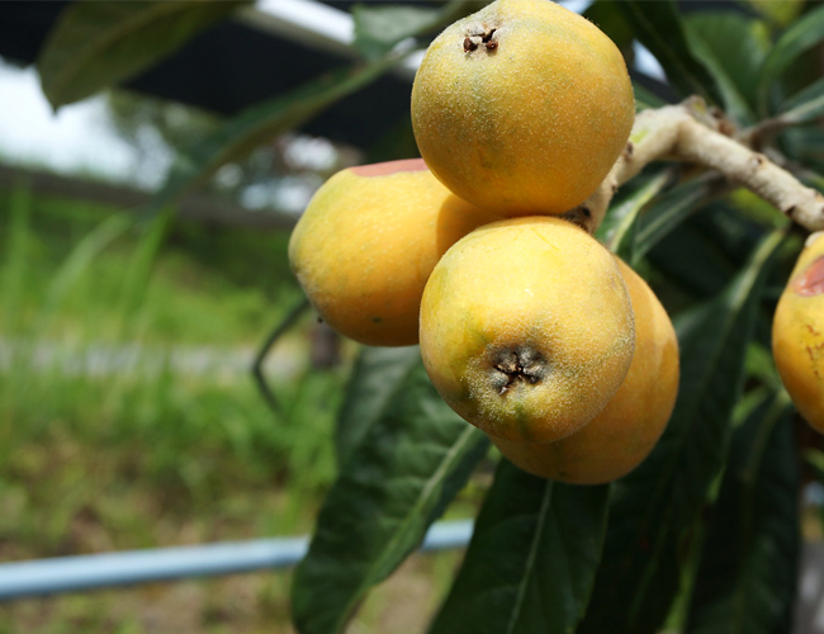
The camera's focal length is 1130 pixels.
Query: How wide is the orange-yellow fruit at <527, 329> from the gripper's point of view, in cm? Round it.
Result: approx. 4 centimeters
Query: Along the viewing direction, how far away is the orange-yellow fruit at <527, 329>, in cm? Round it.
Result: approx. 18 centimeters
